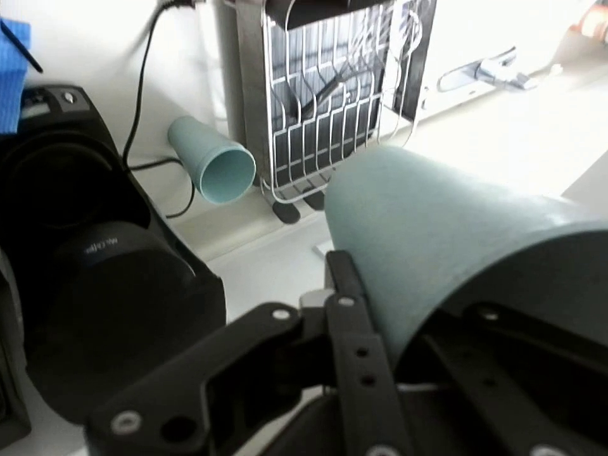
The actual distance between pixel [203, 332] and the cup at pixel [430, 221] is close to forty-four centimetres.
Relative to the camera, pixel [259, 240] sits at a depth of eighty-five centimetres.
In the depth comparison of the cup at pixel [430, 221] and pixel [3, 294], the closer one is the cup at pixel [430, 221].
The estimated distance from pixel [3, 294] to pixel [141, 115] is thirty-one centimetres.
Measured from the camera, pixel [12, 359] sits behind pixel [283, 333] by forty-three centimetres.
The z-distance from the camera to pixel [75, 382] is forty-five centimetres.
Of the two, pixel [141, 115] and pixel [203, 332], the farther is pixel [141, 115].
